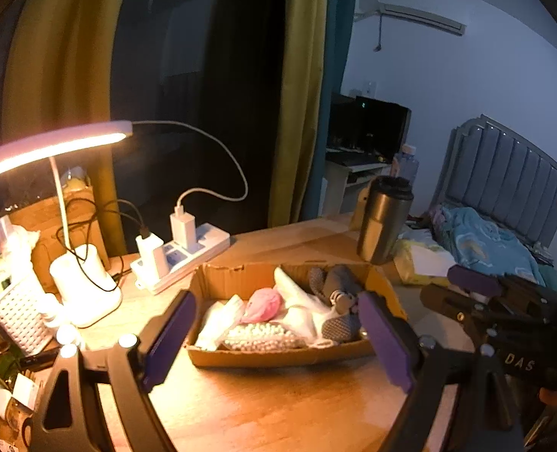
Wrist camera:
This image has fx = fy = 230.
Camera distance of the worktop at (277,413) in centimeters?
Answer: 19.4
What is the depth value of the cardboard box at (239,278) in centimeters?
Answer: 31.1
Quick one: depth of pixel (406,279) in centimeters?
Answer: 38.2
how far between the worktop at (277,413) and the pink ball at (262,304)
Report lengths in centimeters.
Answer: 13.3
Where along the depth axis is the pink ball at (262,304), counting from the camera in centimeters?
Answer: 26.6
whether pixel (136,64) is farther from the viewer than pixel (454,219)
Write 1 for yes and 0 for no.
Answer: 0
